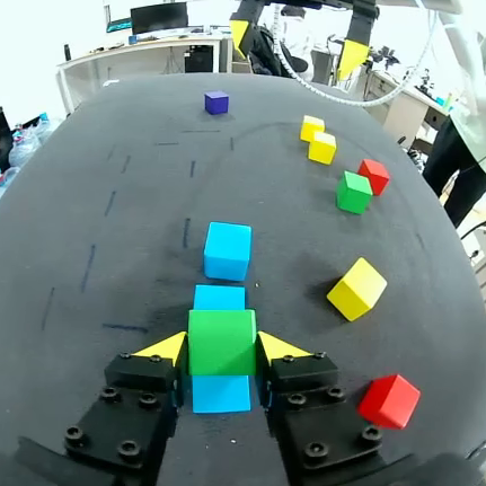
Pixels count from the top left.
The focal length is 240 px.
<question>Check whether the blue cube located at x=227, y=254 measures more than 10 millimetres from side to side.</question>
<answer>Yes</answer>
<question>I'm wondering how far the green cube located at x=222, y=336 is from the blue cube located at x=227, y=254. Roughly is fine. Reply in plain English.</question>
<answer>distance from the blue cube located at x=227, y=254 to the green cube located at x=222, y=336 is roughly 69 millimetres</answer>
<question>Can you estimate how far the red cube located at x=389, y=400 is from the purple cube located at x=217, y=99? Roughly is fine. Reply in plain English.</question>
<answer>The real-world distance between the purple cube located at x=217, y=99 and the red cube located at x=389, y=400 is approximately 415 millimetres.</answer>
